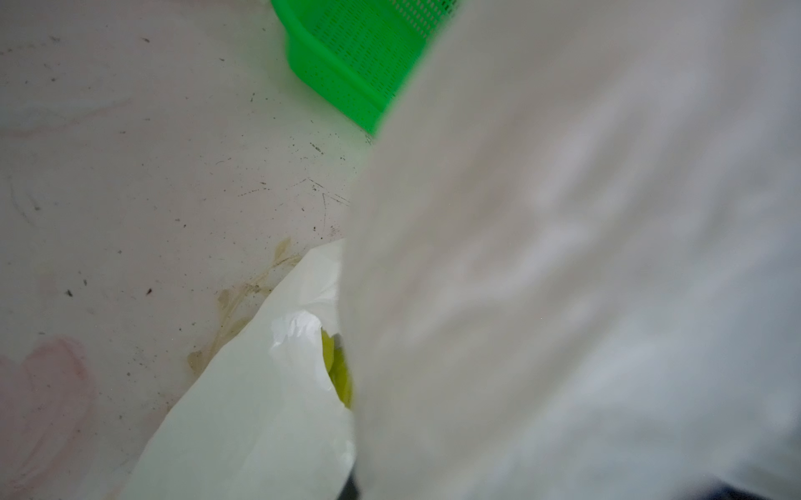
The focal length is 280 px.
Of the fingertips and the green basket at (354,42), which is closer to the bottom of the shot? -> the fingertips
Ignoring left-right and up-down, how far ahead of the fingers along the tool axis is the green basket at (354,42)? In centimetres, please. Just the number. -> 42.0
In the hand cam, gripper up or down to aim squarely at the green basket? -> up
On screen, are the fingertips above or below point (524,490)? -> above
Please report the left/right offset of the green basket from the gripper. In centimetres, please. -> left 5.7
